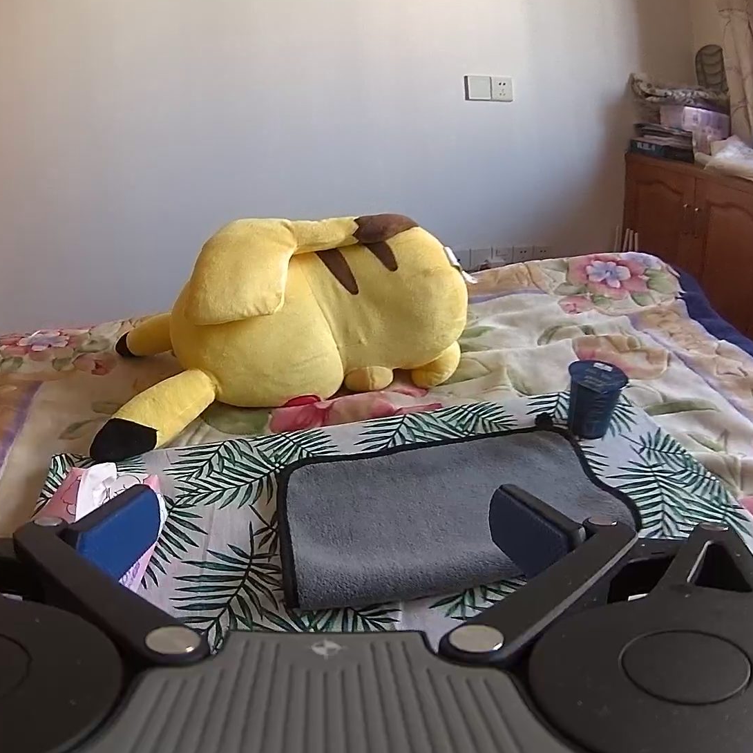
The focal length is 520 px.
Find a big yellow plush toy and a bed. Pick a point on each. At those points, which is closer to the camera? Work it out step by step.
Big yellow plush toy: at (317, 319), depth ~ 59.9 cm
Bed: at (669, 333), depth ~ 72.6 cm
Comparison: 59.9 < 72.6
Answer: big yellow plush toy
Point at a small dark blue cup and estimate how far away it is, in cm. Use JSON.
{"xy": [597, 398], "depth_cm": 46.1}
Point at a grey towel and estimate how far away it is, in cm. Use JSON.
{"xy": [434, 514], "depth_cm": 40.2}
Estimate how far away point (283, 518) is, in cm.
40.9
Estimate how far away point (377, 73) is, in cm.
135.5
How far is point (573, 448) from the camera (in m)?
0.46
